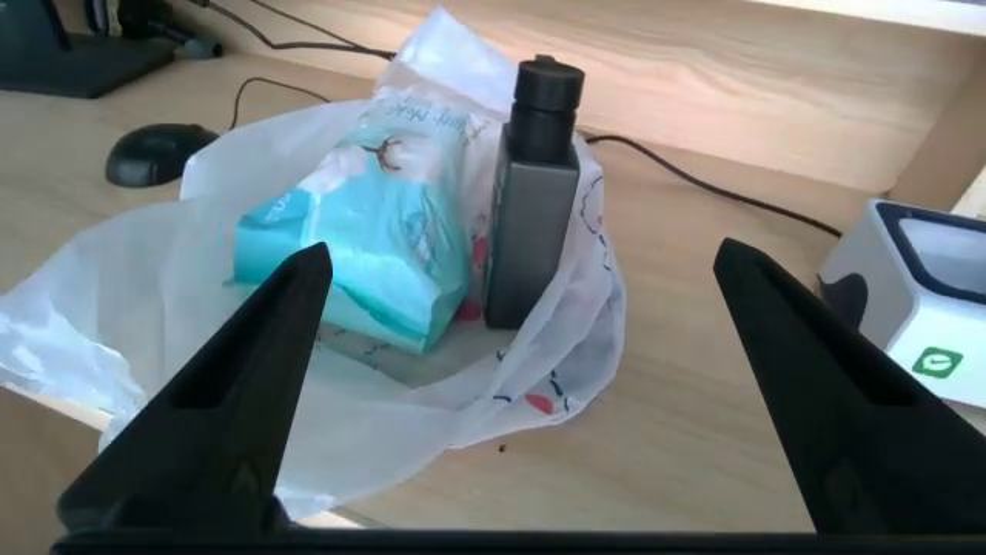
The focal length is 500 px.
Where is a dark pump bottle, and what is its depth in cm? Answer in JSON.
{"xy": [533, 191], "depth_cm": 22.6}
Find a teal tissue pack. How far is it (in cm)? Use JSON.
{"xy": [362, 245], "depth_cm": 22.4}
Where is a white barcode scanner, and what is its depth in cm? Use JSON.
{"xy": [912, 324], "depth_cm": 26.7}
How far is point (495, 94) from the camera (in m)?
0.354
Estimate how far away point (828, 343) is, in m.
0.088
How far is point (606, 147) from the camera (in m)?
0.529
